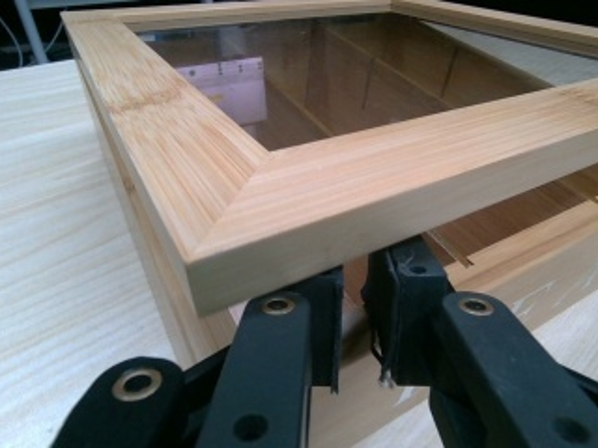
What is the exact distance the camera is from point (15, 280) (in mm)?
196

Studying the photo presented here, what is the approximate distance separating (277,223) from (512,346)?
41 mm

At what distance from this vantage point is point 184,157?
86 mm

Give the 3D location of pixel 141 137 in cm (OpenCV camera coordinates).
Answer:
(-3.6, -2.0, 9.3)

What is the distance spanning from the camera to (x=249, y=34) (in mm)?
267

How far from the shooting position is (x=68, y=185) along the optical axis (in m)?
0.250

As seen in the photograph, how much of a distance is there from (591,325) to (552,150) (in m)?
0.151

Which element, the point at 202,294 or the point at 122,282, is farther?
the point at 122,282

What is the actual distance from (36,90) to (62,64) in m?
0.054

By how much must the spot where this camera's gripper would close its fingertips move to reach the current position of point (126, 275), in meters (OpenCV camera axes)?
(-0.100, 0.018, 0.090)

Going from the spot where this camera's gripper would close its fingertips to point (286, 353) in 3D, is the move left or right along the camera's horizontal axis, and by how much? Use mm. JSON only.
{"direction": "left", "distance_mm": 17}

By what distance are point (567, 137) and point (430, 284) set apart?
0.177ft

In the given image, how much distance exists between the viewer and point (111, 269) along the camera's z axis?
0.204 m

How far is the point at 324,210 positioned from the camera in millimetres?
72

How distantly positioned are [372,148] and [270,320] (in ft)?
0.145

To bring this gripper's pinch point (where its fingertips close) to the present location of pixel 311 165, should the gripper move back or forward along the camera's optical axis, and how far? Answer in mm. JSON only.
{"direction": "back", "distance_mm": 29}

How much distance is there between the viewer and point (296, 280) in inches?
3.02

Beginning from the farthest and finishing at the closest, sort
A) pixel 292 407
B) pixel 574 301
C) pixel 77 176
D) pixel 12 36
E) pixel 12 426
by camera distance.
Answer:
pixel 12 36, pixel 77 176, pixel 574 301, pixel 12 426, pixel 292 407

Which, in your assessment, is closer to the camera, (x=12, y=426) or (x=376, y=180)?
(x=376, y=180)

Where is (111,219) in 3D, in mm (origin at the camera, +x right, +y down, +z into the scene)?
(-105, -3, 231)

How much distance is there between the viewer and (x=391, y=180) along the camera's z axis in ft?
0.260

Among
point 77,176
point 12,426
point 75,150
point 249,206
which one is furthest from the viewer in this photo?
point 75,150

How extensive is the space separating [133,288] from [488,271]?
0.159m

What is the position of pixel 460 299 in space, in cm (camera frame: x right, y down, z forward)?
(2.9, 1.4, 7.1)

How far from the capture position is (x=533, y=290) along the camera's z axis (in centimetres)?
13.5

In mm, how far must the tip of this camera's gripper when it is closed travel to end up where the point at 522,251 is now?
51

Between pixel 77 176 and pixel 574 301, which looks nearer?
pixel 574 301
